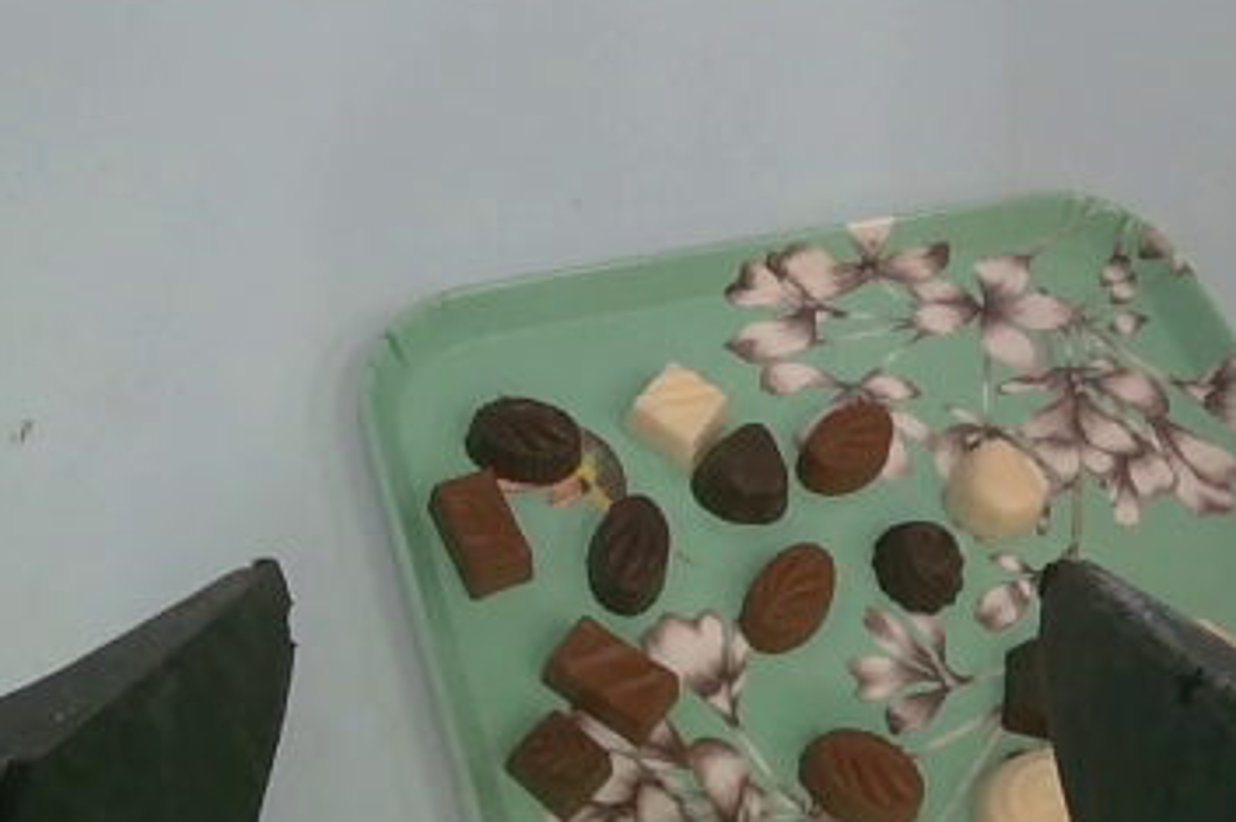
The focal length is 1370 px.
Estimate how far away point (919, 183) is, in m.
0.532
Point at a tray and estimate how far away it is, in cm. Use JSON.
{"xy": [1027, 316], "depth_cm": 49.8}
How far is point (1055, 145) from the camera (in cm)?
55.9
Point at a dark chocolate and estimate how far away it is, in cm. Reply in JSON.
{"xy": [740, 484], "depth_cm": 42.2}
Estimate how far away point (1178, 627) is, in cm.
12.0
